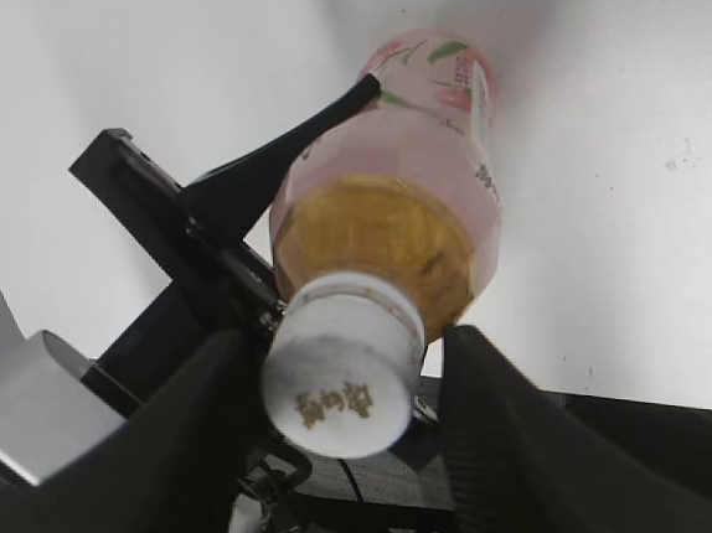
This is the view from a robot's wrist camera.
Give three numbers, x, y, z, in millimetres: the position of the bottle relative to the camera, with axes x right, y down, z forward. (7, -6, 128)
